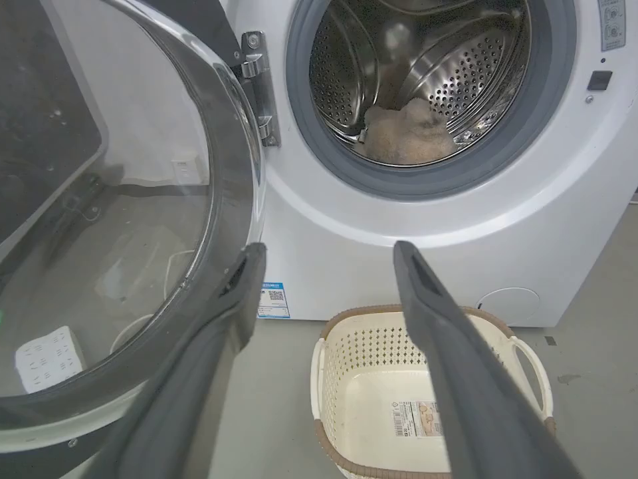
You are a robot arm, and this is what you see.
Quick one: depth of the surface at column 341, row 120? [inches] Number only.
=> 30.8
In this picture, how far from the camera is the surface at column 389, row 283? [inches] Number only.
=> 22.9
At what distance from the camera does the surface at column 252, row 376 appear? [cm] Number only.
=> 62.8
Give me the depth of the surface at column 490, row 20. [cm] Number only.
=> 58.4
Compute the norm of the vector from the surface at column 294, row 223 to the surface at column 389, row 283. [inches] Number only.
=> 8.0
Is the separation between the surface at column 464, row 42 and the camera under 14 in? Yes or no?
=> No.
